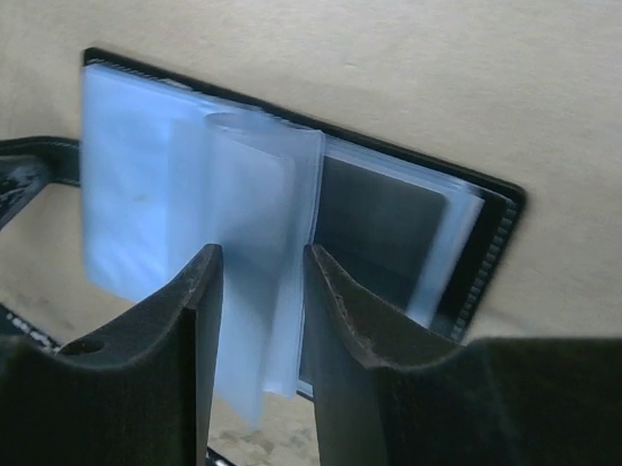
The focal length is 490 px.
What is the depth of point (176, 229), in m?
0.18
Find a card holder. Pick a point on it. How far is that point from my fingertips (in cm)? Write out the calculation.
Where the fingertips would meet: pixel (262, 253), depth ≈ 15.0 cm
Card holder: pixel (412, 218), depth ≈ 14.2 cm
Ahead = object depth − fingertip depth = 14.2 − 15.0 = -0.8 cm
Right of the fingertips ≈ 4.4 cm
Down from the fingertips ≈ -1.1 cm
Straight-line distance = √(ahead² + right² + down²) = √((-0.8)² + 4.4² + (-1.1)²) = 4.6 cm
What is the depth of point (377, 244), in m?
0.15
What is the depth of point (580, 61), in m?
0.12
